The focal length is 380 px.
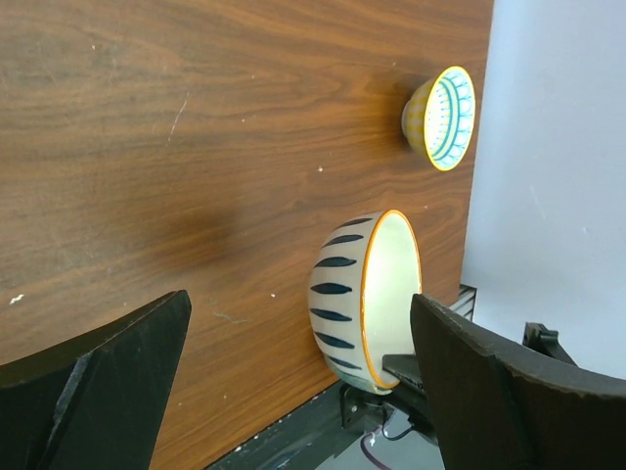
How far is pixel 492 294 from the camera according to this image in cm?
75.2

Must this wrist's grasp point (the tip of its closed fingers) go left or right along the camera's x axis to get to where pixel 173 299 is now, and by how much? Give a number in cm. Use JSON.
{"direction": "left", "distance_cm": 4.3}

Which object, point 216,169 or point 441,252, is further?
point 441,252

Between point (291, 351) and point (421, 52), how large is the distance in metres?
0.399

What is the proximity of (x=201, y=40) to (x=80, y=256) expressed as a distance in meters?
0.181

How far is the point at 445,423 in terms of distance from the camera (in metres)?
0.109

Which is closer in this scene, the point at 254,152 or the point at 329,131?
the point at 254,152

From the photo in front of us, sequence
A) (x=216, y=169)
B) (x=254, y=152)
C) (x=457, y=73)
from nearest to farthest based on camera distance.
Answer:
(x=216, y=169), (x=254, y=152), (x=457, y=73)

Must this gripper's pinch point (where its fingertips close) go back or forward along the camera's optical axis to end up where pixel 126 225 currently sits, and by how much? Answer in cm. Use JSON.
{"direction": "forward", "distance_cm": 13.1}

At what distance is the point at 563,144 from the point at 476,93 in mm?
164

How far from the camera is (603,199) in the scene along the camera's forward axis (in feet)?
1.926

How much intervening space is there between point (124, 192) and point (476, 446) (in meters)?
0.269

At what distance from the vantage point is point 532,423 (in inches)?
2.63

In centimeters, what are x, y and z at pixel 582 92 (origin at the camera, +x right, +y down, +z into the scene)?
(40.4, -22.3, 57.8)

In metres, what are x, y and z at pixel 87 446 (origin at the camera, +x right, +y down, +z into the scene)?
(-0.050, 0.045, 0.082)

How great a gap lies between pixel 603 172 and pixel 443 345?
632 millimetres

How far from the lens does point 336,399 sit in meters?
0.515

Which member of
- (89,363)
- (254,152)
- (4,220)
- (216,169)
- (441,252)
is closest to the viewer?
(89,363)

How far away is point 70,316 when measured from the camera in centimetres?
26.6

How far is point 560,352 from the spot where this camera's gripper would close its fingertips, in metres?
0.165

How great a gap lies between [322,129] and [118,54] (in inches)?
7.74

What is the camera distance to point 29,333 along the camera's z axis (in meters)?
0.251

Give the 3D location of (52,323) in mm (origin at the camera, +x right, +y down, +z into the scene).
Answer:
(-183, 59, 259)

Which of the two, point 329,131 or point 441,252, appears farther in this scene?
point 441,252

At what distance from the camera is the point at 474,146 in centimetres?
65.0

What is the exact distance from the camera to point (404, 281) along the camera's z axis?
0.935 feet

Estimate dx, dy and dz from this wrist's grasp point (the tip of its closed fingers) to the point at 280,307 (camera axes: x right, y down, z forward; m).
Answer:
(-0.034, 0.050, 0.260)
